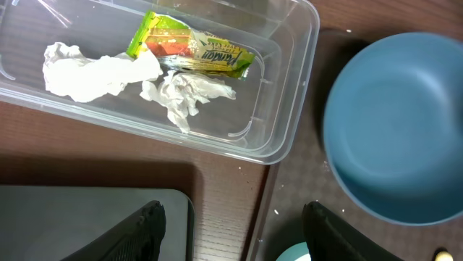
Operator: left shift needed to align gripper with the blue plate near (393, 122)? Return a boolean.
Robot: false
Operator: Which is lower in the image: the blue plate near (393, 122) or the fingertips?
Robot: the fingertips
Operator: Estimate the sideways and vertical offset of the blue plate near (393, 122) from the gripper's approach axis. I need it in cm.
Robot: right: 20.5 centimeters; down: 5.0 centimeters
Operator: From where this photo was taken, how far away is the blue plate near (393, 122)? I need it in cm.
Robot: 29.8 centimeters
